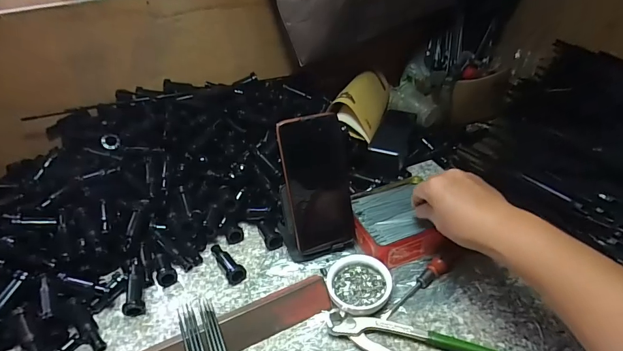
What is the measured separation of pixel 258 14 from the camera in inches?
26.00

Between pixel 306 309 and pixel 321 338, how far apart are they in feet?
0.120

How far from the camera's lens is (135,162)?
551 mm

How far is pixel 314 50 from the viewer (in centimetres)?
60.5

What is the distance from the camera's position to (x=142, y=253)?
50.7 cm

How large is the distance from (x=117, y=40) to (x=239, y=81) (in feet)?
0.661

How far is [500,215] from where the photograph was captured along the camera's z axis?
1.104 ft

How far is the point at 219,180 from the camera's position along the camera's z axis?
0.542 meters

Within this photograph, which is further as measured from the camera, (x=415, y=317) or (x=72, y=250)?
(x=72, y=250)

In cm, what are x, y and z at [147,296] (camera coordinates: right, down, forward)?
(-20.1, 14.8, 46.6)

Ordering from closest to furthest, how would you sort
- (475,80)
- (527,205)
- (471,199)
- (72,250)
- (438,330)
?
1. (471,199)
2. (438,330)
3. (72,250)
4. (527,205)
5. (475,80)

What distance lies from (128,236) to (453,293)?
419mm

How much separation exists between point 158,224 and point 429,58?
565mm

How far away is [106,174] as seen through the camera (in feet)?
1.723

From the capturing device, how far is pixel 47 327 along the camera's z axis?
1.331 feet

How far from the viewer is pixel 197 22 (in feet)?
2.040

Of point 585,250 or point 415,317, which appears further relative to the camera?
point 415,317

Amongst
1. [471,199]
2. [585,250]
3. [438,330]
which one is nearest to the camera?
[585,250]

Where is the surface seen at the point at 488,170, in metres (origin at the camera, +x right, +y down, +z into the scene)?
(0.315, -0.008, 0.664)

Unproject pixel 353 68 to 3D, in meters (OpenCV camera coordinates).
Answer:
(0.085, -0.215, 0.750)

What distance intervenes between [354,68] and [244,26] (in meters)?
0.231

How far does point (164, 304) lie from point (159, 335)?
4.2 cm

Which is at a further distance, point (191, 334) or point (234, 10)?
point (234, 10)
